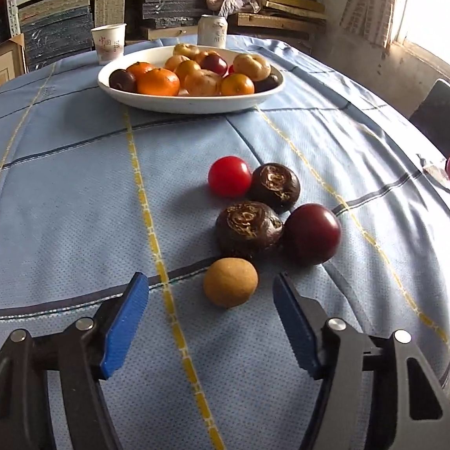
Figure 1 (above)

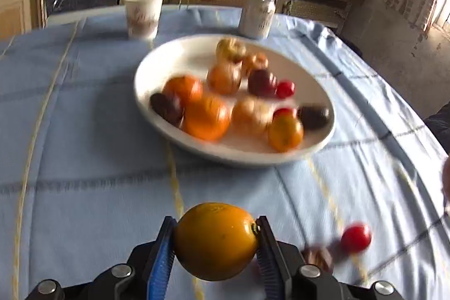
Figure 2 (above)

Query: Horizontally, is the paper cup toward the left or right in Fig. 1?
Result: left
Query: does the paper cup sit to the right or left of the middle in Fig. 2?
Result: left
